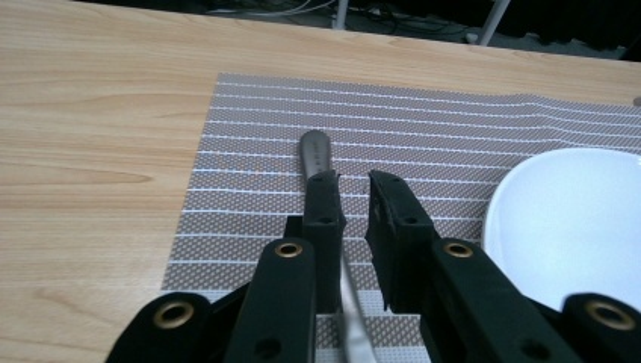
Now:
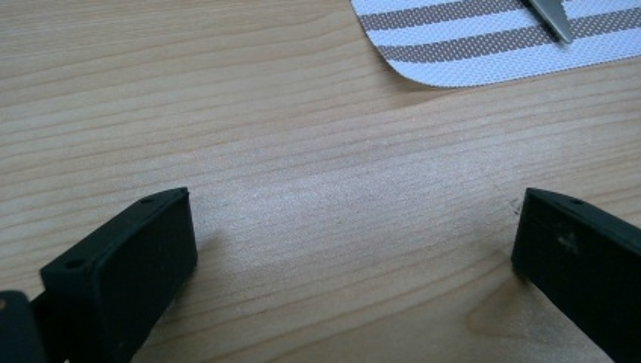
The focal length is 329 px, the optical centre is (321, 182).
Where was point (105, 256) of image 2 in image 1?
on the gripper
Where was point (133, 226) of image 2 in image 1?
on the gripper
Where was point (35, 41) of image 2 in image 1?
out of view
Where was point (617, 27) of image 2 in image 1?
out of view
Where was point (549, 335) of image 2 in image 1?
out of view
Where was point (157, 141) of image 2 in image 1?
out of view
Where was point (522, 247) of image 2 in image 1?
on the gripper
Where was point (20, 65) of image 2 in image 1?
out of view
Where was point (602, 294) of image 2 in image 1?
on the gripper
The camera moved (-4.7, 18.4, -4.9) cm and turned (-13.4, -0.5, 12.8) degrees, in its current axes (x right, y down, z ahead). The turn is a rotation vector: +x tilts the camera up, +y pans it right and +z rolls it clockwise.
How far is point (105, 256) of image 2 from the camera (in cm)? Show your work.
In image 1: it moves with the camera, so can't triangulate
Estimated depth ≈ 5.6 cm
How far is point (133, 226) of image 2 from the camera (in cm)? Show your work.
In image 1: it moves with the camera, so can't triangulate
Estimated depth ≈ 6.4 cm
